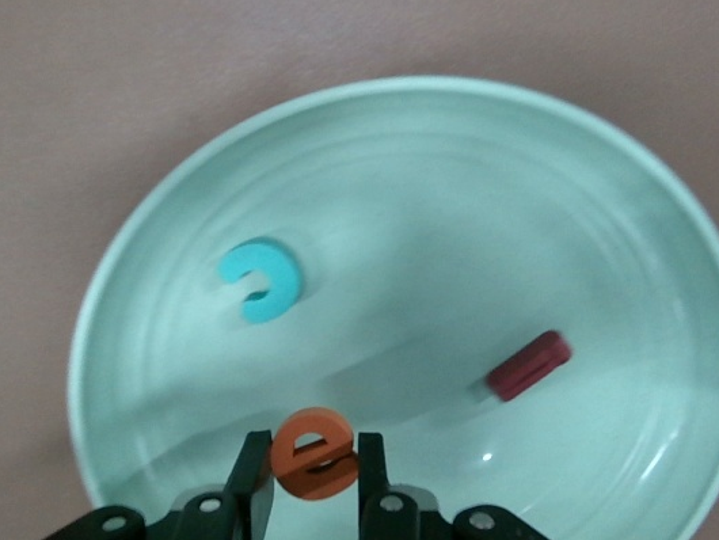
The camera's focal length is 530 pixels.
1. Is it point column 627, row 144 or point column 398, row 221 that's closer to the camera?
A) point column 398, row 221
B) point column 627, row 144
B) point column 627, row 144
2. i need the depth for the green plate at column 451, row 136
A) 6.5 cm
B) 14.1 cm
B) 14.1 cm
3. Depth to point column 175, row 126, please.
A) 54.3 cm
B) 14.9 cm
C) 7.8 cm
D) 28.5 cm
B) 14.9 cm
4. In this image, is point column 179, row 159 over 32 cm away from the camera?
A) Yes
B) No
B) No
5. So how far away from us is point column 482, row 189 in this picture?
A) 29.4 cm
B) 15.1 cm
B) 15.1 cm
